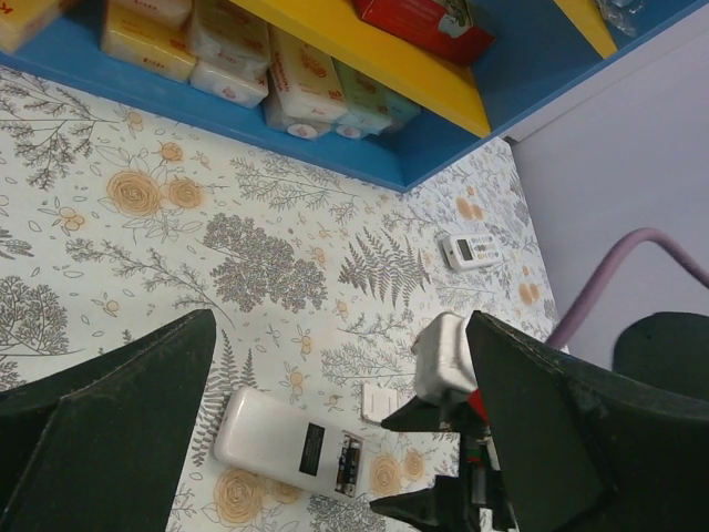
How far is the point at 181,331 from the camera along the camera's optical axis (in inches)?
4.79

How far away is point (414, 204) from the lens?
59.2 centimetres

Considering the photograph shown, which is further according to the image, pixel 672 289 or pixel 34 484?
pixel 672 289

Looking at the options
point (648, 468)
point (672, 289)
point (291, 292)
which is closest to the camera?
point (648, 468)

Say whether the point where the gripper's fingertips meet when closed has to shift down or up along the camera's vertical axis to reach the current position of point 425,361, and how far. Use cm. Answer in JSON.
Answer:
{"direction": "down", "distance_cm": 2.6}

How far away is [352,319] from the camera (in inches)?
17.35

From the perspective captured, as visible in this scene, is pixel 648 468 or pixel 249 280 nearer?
pixel 648 468

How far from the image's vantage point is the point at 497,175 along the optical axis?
82.5 cm

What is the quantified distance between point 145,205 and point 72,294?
89 mm

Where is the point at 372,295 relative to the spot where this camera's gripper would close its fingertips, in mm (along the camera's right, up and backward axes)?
(31, -9, -323)

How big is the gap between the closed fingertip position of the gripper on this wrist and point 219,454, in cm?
20.2

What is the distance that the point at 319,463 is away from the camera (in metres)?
0.336

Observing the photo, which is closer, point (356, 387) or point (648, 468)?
point (648, 468)

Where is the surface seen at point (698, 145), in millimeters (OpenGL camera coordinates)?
(585, 206, -712)

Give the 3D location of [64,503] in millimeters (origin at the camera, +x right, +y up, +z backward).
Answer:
(-47, -39, -72)

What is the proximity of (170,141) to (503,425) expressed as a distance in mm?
354

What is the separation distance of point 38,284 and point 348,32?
29.2cm

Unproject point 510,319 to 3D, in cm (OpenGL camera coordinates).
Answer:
(24.9, -7.5, -65.7)

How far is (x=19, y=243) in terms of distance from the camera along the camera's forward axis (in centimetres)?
27.2

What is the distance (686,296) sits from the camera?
68.8 cm

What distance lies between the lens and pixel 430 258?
0.572 meters

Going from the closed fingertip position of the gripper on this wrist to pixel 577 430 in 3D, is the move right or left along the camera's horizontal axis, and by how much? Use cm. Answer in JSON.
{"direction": "right", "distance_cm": 4.5}

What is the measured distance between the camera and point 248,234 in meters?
0.393

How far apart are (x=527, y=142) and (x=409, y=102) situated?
536 millimetres

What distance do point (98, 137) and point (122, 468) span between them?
0.315m

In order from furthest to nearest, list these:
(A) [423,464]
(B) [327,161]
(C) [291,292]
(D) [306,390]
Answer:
1. (B) [327,161]
2. (A) [423,464]
3. (C) [291,292]
4. (D) [306,390]

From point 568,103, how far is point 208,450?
0.919m
